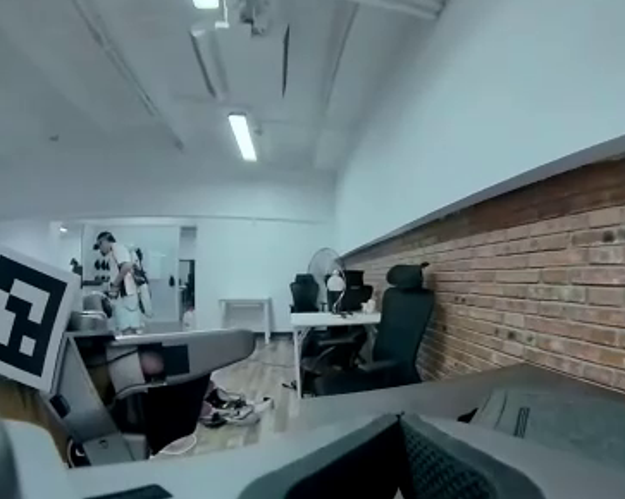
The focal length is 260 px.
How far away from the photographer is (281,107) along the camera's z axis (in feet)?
10.336

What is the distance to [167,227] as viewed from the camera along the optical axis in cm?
482.4

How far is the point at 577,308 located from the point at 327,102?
10.183 feet

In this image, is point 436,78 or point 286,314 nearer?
point 436,78

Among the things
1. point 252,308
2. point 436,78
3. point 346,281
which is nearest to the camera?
point 436,78

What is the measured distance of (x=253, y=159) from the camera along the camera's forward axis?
13.031 feet

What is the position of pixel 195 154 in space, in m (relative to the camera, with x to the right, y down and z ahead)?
(-2.115, -1.682, 4.727)

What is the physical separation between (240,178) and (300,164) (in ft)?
3.496

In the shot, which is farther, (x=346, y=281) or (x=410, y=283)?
(x=346, y=281)

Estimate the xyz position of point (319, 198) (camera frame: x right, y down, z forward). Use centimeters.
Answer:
(10.4, -90.3, 475.8)

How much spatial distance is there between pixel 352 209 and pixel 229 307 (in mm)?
2629

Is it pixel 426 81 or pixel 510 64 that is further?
pixel 426 81

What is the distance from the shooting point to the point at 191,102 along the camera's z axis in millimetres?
3254

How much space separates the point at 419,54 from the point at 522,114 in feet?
4.085

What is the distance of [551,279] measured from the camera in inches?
23.91

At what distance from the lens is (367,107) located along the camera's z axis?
2.851 metres

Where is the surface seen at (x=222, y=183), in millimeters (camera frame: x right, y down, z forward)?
(-1572, -1147, 4728)

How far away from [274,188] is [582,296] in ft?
15.323

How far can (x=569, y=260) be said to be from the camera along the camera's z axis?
1.792 ft

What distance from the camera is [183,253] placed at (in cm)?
485.2

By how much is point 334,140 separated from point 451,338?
3.294m

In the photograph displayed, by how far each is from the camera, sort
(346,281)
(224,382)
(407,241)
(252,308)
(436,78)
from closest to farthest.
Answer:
1. (436,78)
2. (407,241)
3. (346,281)
4. (224,382)
5. (252,308)

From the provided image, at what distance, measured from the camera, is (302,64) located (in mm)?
2413
